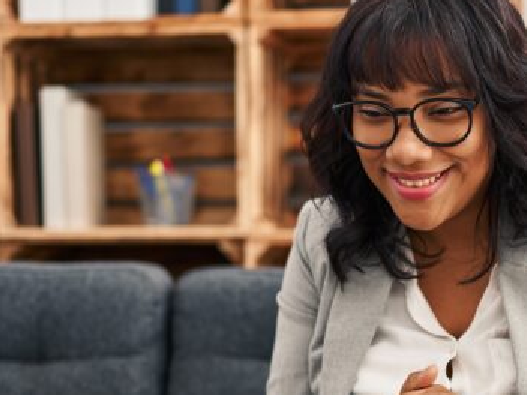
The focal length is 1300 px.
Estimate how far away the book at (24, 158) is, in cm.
282.0
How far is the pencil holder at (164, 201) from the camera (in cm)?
287.5
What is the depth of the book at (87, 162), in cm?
283.8
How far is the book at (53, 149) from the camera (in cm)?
282.0
